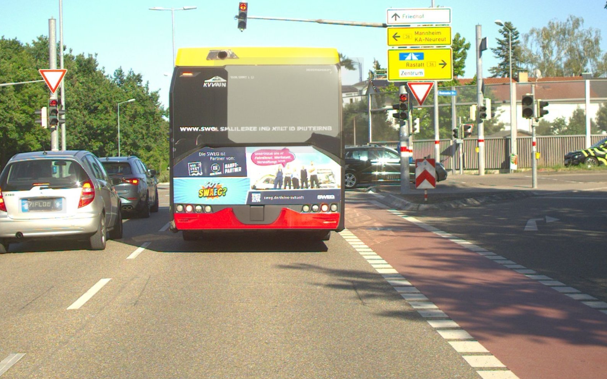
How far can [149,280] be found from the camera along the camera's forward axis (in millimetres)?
15840

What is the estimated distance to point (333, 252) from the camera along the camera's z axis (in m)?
19.9

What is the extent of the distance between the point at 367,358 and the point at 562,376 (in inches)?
60.9

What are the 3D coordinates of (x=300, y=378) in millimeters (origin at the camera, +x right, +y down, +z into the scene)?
(-22, 1287, 9068)

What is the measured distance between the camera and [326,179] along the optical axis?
19.0m

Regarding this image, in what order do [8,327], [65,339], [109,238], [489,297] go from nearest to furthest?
[65,339], [8,327], [489,297], [109,238]

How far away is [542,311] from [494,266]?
15.3 ft

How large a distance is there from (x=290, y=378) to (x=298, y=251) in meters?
10.9

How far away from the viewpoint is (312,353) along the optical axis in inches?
402

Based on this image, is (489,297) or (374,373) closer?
(374,373)

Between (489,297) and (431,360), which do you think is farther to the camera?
(489,297)

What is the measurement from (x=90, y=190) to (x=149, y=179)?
931 cm

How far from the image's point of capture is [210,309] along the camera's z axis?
12878 millimetres

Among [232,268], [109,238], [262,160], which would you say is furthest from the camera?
[109,238]

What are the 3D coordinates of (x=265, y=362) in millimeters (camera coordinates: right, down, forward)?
(-285, 1274, 9789)

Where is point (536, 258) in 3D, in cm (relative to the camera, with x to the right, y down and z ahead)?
(333, 98, 1896)

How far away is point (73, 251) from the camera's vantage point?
20.7 m

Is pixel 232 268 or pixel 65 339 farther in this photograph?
pixel 232 268

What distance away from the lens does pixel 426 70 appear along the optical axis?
40556 millimetres

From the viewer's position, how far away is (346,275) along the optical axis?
16.5m

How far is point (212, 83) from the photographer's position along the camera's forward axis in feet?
61.9

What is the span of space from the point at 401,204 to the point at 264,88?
16.2 m

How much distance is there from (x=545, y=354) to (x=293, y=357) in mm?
1953
